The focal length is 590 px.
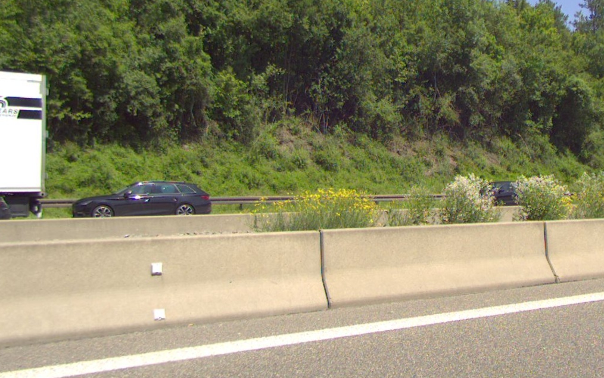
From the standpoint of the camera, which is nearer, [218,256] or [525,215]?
[218,256]

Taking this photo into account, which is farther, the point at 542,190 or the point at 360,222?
the point at 542,190

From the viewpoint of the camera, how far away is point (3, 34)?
99.7 ft

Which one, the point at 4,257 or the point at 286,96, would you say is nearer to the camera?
the point at 4,257

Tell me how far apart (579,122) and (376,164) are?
21348mm

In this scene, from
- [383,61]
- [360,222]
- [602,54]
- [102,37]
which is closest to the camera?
[360,222]

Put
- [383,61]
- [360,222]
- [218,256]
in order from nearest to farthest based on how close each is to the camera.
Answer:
1. [218,256]
2. [360,222]
3. [383,61]

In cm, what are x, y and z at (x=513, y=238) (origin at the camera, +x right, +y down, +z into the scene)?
(291, 65, 779)

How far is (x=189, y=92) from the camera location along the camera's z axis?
35.0 metres

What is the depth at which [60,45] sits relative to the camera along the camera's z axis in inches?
1200

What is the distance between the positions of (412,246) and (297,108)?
1333 inches

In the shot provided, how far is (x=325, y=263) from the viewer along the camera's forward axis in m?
6.63

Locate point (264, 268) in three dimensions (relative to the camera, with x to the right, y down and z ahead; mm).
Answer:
(-380, 801, 6273)

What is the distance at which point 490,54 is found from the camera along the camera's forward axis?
46071mm

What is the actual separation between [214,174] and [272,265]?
26.1 metres

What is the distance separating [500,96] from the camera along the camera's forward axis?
47.0 m

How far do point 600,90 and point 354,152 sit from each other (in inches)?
1039

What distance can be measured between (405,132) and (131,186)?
21.7 meters

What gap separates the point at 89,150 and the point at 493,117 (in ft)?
129

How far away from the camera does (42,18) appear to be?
3073cm

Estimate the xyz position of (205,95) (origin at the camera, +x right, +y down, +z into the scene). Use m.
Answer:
(-5.53, -5.26, 34.87)

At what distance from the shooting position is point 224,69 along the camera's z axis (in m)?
34.1

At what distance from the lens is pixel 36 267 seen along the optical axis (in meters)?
5.48
